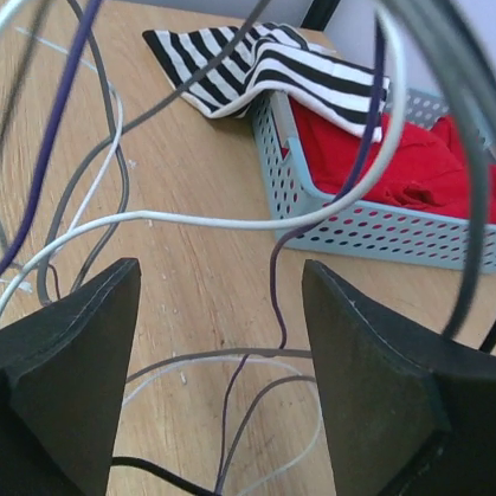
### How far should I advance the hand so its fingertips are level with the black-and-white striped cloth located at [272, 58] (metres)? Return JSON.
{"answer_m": 0.336}

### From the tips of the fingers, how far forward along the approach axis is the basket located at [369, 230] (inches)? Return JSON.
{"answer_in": 6.7}

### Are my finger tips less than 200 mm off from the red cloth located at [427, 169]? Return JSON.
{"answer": false}

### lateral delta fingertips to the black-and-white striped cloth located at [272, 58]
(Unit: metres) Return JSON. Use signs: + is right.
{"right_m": 0.043}

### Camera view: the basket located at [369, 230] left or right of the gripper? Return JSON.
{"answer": "right"}

